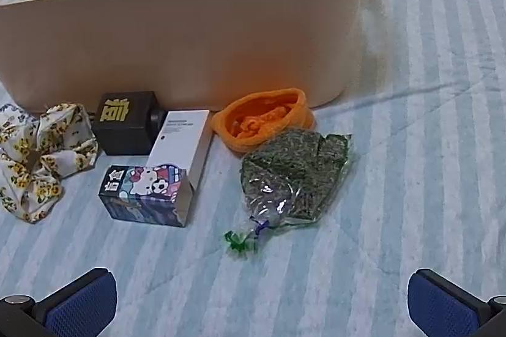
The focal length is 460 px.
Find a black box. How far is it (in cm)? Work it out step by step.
Position in the image: (125, 124)
Endpoints: (128, 92), (128, 155)
Apparent span = 155 - 92 = 63 px
Physical span: about 4.3 cm
Depth = focal length * physical span / apparent span = 460 * 4.3 / 63 = 31.4 cm
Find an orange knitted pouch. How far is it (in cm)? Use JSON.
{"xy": [265, 121], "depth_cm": 29.6}
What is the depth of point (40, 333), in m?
0.075
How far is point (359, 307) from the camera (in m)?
0.227
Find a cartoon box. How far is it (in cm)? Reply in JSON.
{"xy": [146, 197], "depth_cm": 25.1}
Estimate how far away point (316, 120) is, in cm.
30.9
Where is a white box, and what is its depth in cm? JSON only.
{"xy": [183, 145], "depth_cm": 28.5}
